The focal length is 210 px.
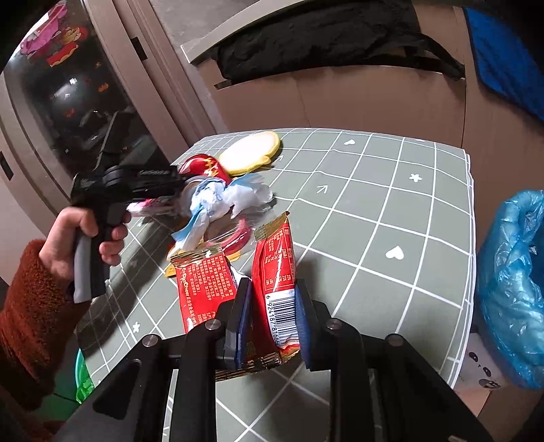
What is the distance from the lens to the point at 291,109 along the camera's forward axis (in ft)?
1.883

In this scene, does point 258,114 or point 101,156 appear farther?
point 258,114

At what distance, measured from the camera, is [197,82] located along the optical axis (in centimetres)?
71.2

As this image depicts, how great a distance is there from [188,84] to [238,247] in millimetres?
870

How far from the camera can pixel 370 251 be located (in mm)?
157

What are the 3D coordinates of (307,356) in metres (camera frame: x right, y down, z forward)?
(0.013, 0.046, 0.065)

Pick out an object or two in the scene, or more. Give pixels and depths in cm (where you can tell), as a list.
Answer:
- crumpled white-and-blue plastic wad (231, 197): 20.3 cm
- blue bag (513, 289)
- rust-coloured sleeve (31, 306)
- red wrapper (274, 258): 11.3 cm

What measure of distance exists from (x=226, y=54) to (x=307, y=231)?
2.311 feet

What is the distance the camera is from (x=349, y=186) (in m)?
0.211

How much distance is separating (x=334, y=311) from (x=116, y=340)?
252mm

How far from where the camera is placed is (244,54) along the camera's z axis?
1.560 ft

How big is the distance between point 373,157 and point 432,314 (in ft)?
0.620

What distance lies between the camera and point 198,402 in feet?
0.128

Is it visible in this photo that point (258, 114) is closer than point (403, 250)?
No

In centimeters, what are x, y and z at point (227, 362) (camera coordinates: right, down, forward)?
(-1.5, 4.6, 6.1)

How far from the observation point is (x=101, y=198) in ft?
0.500

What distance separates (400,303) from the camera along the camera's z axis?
12.2 centimetres

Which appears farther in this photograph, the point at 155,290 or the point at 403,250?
the point at 155,290
